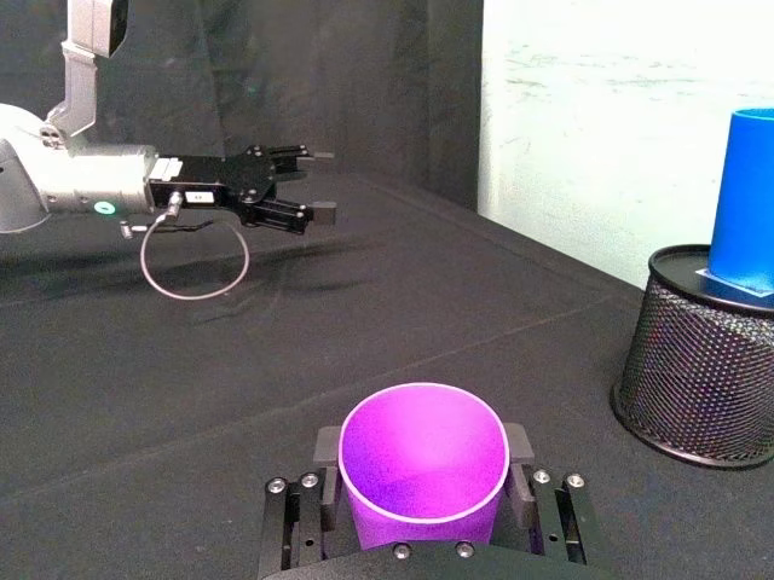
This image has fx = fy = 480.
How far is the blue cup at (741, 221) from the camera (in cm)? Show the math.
Real size ≈ 8.7 cm
Edge pixels: (741, 110), (741, 285)
Size in pixels = 285 - 110 = 175 px
Depth = focal length · real size / size in pixels = 480 · 8.7 / 175 = 23.9 cm
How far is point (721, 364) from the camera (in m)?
0.23
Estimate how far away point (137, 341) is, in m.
0.39
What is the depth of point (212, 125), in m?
0.78
